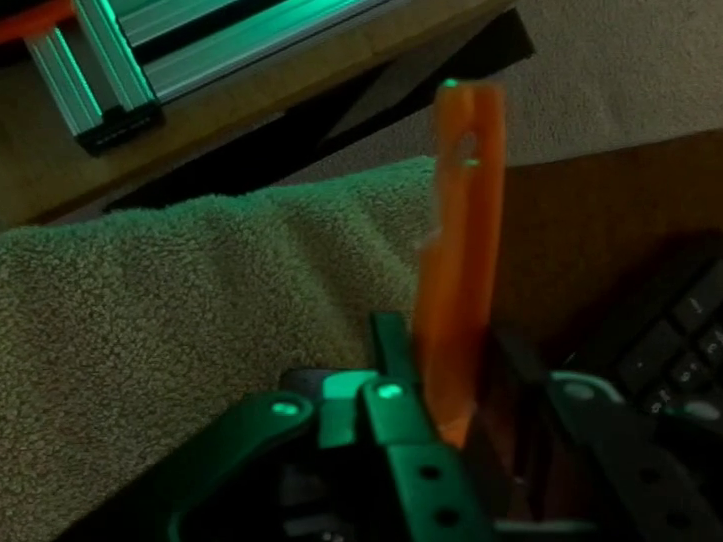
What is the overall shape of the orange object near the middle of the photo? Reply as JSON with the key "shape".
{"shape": "long and narrow"}
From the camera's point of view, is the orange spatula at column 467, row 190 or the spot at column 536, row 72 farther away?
The spot at column 536, row 72.
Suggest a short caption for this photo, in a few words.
Gripper in dim green light
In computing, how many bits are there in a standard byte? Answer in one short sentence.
A standard byte has eight bits.
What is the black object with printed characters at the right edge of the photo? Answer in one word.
Keyboard
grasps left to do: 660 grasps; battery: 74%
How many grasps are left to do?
There are 660 grasps left to do.
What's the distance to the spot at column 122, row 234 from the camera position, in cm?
Around 29.2 cm.
